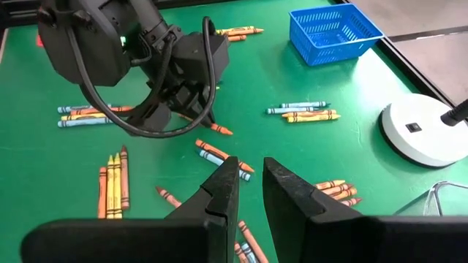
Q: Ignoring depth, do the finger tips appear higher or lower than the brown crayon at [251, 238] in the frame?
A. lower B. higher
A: B
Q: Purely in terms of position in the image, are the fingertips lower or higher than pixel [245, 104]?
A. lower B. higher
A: A
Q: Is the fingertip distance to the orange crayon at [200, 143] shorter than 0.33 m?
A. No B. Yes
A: B
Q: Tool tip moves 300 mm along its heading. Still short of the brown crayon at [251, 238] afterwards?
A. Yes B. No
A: B
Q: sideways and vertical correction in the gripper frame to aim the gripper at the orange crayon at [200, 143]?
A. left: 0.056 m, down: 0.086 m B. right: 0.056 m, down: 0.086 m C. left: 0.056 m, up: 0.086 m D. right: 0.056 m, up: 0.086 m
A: A
